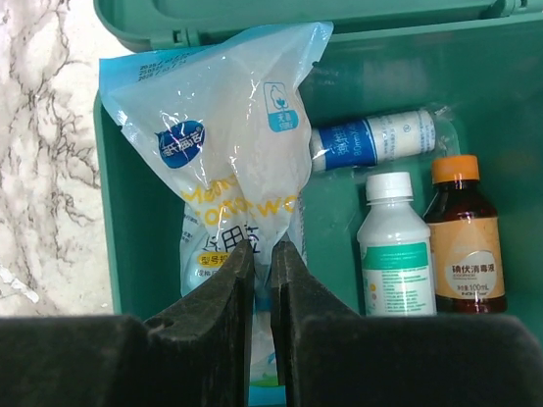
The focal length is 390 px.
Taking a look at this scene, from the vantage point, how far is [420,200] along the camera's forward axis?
0.27m

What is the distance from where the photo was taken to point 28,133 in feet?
0.91

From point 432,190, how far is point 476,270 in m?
0.07

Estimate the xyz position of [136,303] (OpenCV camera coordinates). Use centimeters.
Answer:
(-5.5, 4.1, 15.9)

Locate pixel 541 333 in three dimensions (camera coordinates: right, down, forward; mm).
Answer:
(138, 67, 191)

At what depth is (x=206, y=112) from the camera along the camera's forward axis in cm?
13.4

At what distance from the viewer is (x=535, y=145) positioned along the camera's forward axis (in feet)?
0.66

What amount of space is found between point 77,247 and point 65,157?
6.5cm

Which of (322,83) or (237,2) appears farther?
(322,83)

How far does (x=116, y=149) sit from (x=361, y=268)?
17.8 centimetres

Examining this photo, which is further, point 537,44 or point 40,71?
point 40,71

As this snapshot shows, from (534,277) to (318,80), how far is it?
0.539ft

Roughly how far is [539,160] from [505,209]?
0.04m

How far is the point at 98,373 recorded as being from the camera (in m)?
0.03

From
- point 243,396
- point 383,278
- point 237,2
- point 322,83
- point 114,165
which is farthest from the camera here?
point 383,278

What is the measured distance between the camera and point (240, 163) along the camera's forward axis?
5.18 inches

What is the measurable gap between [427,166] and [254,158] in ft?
0.60

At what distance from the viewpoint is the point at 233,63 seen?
0.13 m

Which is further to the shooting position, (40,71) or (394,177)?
(40,71)

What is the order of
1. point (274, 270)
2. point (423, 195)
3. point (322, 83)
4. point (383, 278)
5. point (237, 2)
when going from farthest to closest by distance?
point (423, 195)
point (383, 278)
point (322, 83)
point (237, 2)
point (274, 270)

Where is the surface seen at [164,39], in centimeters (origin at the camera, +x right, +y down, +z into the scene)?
(-4.2, -6.5, 15.2)

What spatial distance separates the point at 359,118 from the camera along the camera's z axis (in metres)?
0.25

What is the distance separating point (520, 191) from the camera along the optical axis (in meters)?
0.22
